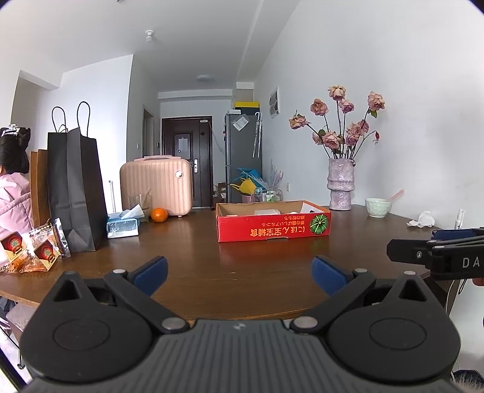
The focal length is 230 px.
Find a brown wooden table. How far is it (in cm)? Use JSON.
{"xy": [242, 265], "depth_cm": 44.8}
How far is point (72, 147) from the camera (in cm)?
45.0
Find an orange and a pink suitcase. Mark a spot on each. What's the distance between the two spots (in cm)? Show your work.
Orange: at (159, 215), depth: about 79.5 cm
Pink suitcase: at (157, 184), depth: about 85.2 cm
Difference across the image: about 12.4 cm
Depth difference = 85.2 - 79.5 = 5.7 cm
Straight-line distance = sqrt(difference across the image^2 + depth difference^2) = sqrt(12.4^2 + 5.7^2) = 13.6 cm
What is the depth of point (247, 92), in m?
3.885
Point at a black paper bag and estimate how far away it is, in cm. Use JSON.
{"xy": [75, 190], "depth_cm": 46.2}
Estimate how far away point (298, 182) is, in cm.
208.2
